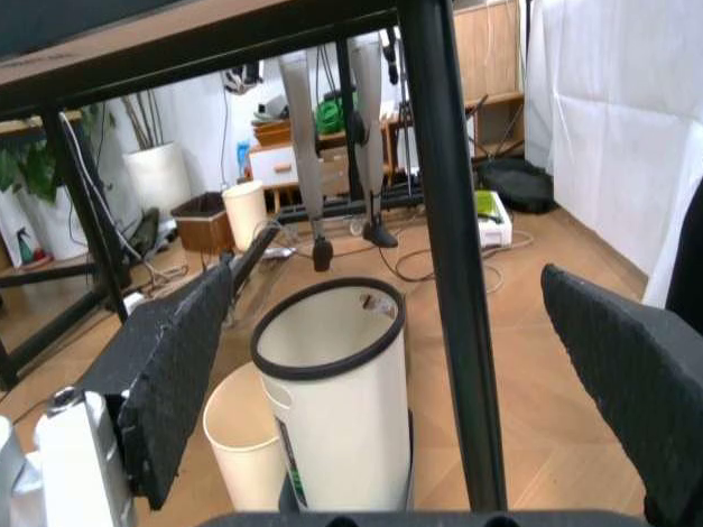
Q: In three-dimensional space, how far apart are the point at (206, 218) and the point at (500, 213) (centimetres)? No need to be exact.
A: approx. 163 cm
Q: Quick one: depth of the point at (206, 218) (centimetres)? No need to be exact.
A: approx. 216 cm
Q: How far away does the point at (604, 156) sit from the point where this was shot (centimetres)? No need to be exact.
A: approx. 131 cm
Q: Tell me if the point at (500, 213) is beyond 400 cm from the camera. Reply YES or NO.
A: NO
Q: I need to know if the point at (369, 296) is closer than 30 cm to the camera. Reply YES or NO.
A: NO
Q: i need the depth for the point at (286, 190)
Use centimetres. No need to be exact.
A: approx. 251 cm
